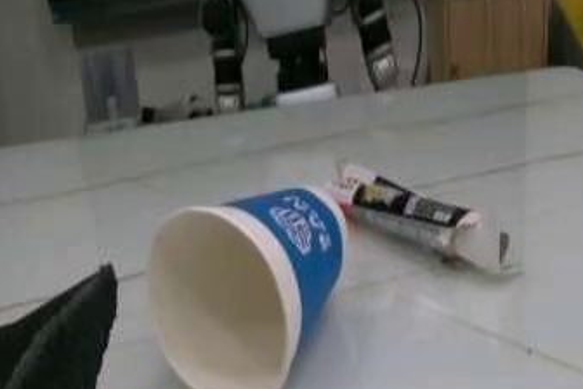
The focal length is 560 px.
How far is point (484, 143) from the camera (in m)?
0.622
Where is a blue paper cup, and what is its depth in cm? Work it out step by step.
Position in the image: (243, 273)
Edges: (152, 321), (331, 287)
Apparent size = sqrt((331 - 152)^2 + (321 - 287)^2) = 182 px
Actual size ≈ 10.4 cm
Distance from the camera = focal length * actual size / apparent size = 560 * 10.4 / 182 = 32.0 cm
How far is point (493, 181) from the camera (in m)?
0.523
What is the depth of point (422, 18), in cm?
238.8
